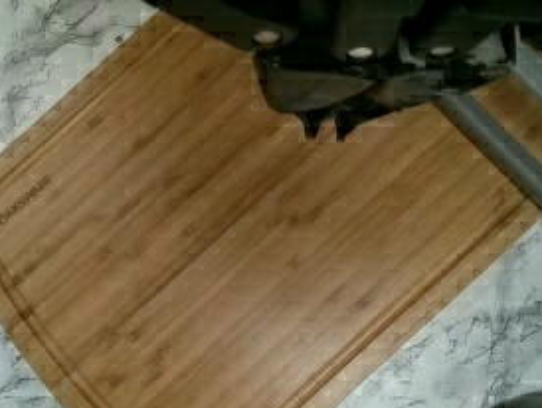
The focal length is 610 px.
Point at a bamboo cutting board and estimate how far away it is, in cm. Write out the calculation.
Location: (208, 276)
Endpoints: (88, 78), (363, 377)
Span in the image = √((363 − 88)² + (377 − 78)²) = 406 px
Real span ≈ 28.8 cm
Depth = focal length × real span / span in the image = 610 × 28.8 / 406 = 43.3 cm
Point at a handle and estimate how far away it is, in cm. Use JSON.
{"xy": [541, 173], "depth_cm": 39.1}
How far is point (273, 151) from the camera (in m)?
0.431
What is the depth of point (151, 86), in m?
0.447
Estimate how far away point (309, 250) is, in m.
0.418
